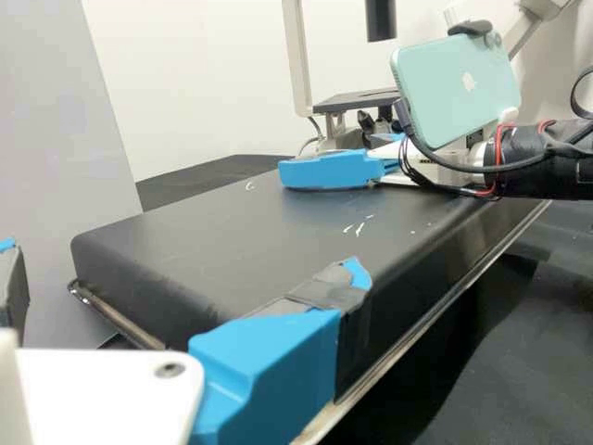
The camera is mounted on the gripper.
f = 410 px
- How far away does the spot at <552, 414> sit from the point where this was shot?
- 0.261m
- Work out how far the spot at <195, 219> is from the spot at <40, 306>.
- 0.153m
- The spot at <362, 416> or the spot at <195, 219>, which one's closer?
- The spot at <362, 416>
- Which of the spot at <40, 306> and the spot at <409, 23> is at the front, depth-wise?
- The spot at <40, 306>
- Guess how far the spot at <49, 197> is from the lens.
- 0.354m
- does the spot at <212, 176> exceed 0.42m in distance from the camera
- Yes
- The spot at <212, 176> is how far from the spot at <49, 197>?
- 0.699m
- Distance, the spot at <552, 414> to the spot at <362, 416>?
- 0.116m
